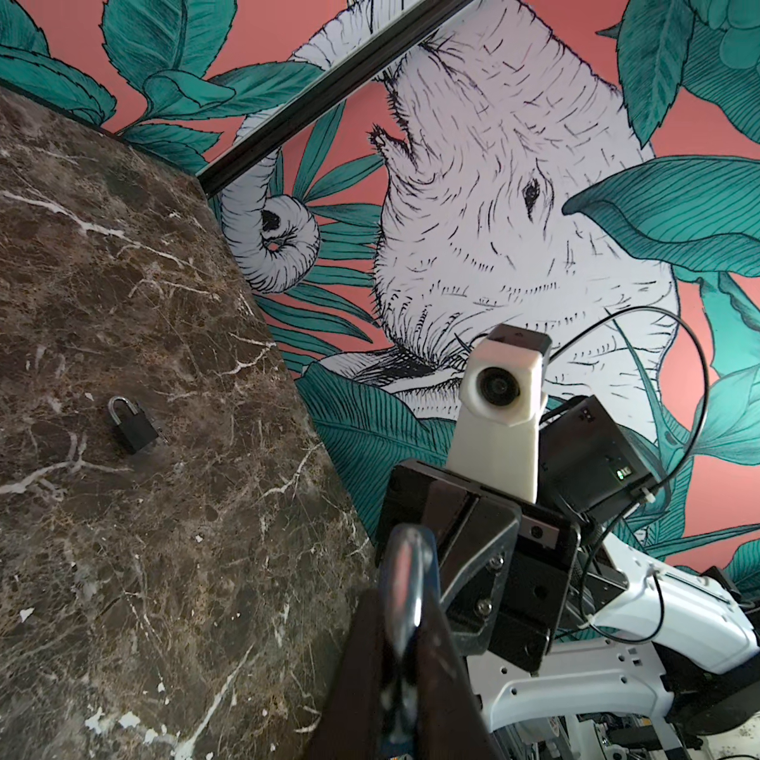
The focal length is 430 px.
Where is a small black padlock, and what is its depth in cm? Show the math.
Position in the image: (135, 434)
Opposite edges: (112, 397), (145, 447)
Span in the image = sqrt((145 - 112)^2 + (447 - 397)^2) = 60 px
Real span ≈ 5.3 cm
Distance = focal length * real span / span in the image = 430 * 5.3 / 60 = 38.0 cm
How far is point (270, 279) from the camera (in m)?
0.796
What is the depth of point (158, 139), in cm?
65.9
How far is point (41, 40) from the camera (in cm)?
45.8
